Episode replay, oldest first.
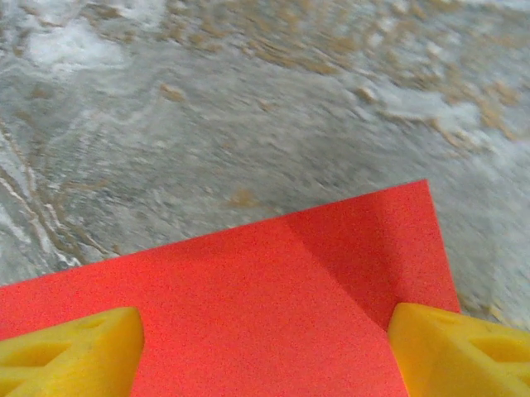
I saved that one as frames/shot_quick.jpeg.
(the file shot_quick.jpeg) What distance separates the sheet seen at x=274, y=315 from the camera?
103 millimetres
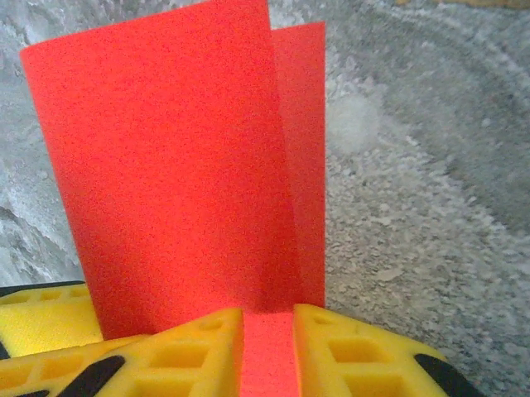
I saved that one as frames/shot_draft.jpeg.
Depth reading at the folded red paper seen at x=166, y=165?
91 millimetres
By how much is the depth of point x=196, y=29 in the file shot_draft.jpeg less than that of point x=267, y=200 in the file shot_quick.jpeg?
20 millimetres
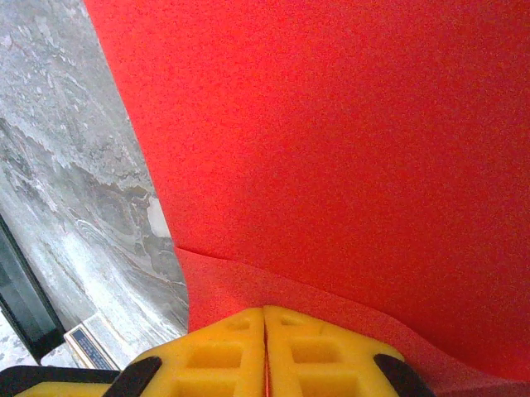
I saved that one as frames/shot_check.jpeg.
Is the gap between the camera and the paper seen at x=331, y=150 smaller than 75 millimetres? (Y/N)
Y
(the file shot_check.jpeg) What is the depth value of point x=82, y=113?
116 millimetres
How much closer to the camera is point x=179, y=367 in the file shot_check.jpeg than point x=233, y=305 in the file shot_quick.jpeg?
47 millimetres
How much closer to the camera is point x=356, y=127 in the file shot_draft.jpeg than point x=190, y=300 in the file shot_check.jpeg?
52 millimetres
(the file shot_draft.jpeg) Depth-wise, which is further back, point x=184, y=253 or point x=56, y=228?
point x=56, y=228
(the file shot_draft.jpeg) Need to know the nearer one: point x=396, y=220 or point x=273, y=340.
point x=396, y=220
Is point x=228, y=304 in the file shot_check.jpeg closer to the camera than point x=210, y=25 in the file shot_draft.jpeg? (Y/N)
N
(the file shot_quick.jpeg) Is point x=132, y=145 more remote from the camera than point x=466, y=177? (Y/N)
Y
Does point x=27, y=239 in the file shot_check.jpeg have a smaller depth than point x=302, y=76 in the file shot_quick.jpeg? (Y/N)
N
